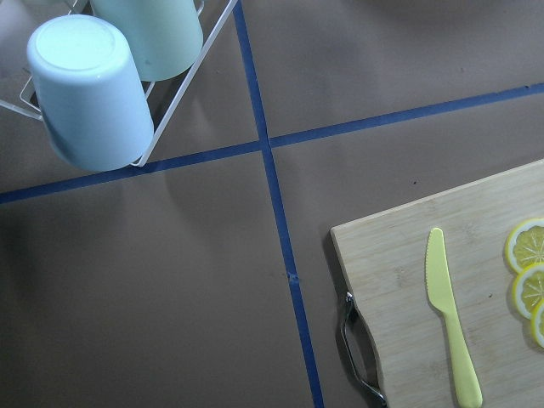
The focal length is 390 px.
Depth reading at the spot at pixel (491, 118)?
~39 cm
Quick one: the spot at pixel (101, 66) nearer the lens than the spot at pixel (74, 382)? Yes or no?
yes
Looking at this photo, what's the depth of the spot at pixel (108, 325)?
~38 cm
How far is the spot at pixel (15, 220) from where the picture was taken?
~38 cm
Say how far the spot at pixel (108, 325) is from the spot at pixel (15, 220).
~14 cm
